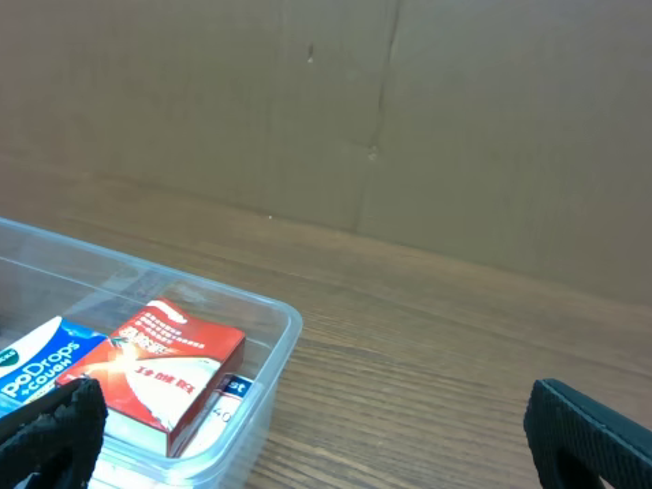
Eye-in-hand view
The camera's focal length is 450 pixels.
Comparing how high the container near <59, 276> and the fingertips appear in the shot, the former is higher.
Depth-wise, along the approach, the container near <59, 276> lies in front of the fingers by 9 inches.
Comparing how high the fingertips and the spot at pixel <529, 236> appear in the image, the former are lower.
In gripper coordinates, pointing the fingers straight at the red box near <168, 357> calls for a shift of 3 inches to the left and 4 inches down.
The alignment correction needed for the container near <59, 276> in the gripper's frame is 8 inches to the left and 4 inches down.
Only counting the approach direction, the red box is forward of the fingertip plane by 5 inches.
